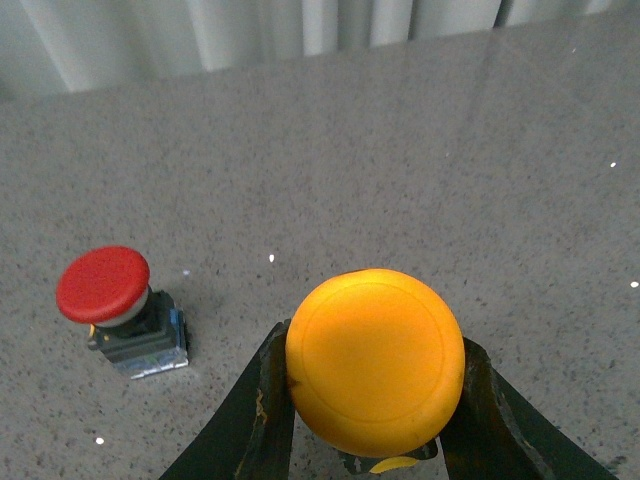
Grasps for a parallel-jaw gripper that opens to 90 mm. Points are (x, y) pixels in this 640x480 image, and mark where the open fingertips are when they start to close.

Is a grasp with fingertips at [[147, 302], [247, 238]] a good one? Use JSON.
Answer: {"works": false, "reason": "finger_hits_object"}

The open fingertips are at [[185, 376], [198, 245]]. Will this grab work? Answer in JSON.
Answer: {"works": false, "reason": "slips"}

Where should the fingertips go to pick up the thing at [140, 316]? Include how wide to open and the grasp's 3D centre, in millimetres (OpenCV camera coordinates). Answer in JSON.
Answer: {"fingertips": [[63, 356], [181, 278]], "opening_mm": 60, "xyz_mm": [-91, 32, 187]}

